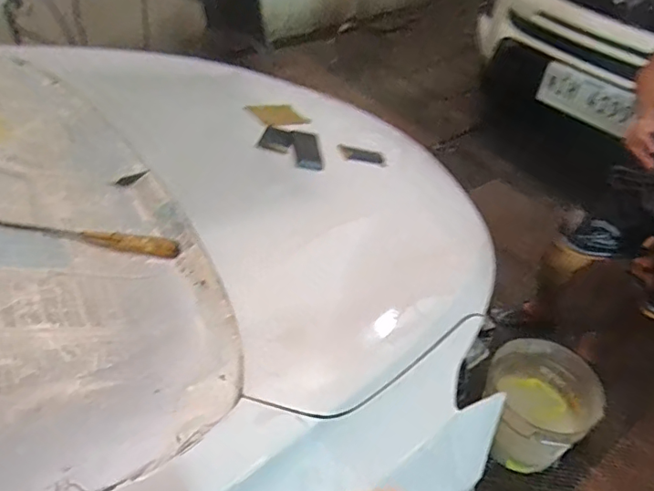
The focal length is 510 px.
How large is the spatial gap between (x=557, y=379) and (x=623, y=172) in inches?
27.38

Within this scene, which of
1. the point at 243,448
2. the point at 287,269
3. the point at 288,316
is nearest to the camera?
the point at 243,448

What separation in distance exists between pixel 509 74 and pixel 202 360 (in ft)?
7.442

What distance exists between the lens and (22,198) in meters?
0.799

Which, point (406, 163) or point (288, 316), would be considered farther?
point (406, 163)

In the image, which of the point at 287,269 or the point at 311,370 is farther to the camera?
the point at 287,269

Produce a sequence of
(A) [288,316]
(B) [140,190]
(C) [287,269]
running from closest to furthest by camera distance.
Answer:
(A) [288,316] < (C) [287,269] < (B) [140,190]

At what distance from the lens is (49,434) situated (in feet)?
1.751

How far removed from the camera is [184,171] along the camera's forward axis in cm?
104.5

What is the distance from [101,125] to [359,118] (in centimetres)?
74.1

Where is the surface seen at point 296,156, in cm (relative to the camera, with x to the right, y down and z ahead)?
(-6.9, -20.4, 116.7)

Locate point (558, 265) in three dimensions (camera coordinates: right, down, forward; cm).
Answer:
(73.2, 6.2, 161.0)

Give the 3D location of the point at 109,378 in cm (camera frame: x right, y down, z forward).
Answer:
(-26.6, 16.2, 62.3)

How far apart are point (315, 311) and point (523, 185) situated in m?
2.019

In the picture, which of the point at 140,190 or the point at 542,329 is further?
the point at 542,329

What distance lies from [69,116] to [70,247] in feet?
1.438

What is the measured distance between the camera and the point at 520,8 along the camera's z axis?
7.028 feet

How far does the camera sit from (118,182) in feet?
3.172

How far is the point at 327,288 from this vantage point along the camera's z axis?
2.686ft

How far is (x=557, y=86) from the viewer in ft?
6.837

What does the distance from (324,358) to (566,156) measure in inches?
75.41

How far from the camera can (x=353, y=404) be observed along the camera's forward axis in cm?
72.3

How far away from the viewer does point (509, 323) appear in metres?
1.962
